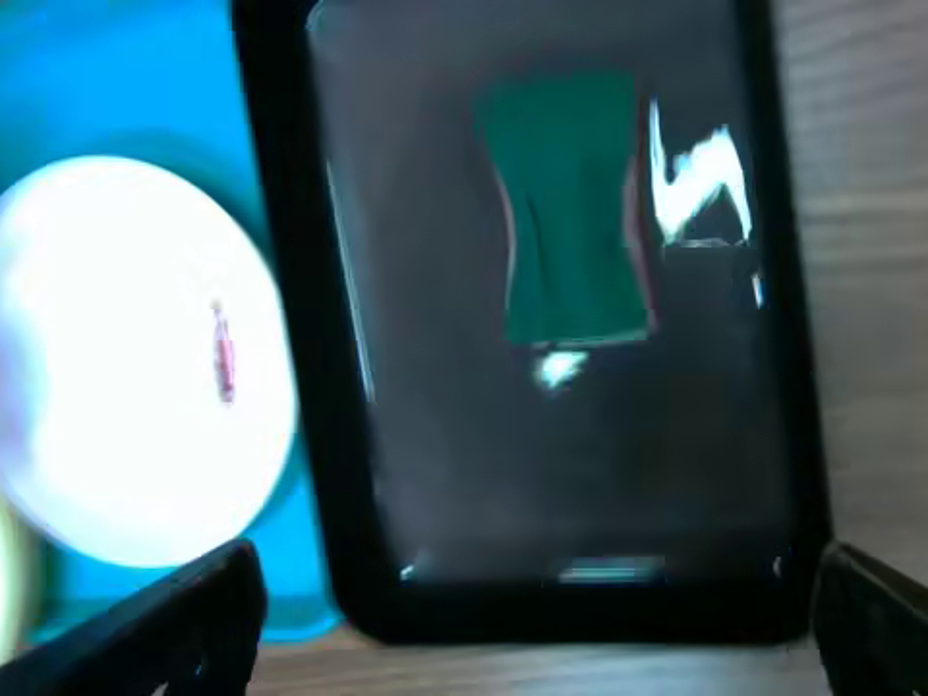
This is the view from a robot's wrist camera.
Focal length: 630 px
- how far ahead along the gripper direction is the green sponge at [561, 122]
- 15.7 centimeters
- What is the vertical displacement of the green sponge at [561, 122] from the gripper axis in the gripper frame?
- Up 5.1 centimeters
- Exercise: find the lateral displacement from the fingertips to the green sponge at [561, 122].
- Right 0.8 centimeters
